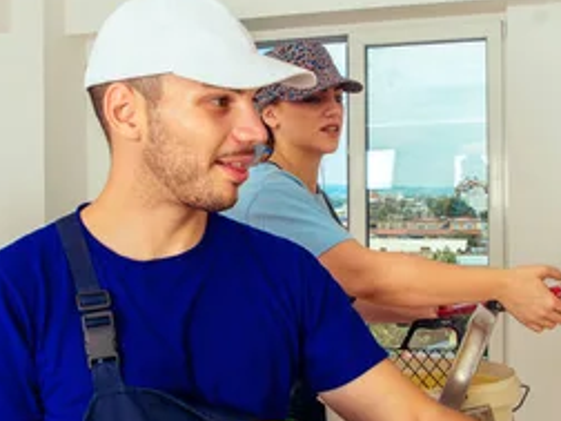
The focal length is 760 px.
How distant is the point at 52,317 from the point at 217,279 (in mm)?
210

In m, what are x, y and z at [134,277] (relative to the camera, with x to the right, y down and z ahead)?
(-0.18, 0.08, 0.94)

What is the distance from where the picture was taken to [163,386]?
902mm

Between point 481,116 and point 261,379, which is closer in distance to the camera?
point 261,379

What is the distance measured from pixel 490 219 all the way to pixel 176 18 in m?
2.57

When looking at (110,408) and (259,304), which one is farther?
(259,304)

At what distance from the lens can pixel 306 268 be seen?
1.08 m

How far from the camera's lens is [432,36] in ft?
11.0

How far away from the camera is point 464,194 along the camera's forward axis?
3.37 metres

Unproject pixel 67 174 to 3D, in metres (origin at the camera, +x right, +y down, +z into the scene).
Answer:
(-1.00, -0.17, 3.61)

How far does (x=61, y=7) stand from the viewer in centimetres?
357

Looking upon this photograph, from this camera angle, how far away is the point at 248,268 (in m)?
1.02

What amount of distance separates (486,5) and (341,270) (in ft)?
6.66

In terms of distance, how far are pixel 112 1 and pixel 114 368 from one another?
2.91m

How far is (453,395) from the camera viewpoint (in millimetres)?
1242

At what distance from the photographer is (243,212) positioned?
1.50m

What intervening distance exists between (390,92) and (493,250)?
85cm

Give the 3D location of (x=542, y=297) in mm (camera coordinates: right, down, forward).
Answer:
(448, 148, 1279)

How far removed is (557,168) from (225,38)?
7.87 ft

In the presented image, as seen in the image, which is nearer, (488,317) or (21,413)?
(21,413)

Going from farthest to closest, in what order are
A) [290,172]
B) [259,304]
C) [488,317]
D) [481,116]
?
1. [481,116]
2. [290,172]
3. [488,317]
4. [259,304]

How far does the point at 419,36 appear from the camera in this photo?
11.1 ft

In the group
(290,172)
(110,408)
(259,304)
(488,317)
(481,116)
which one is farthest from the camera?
(481,116)
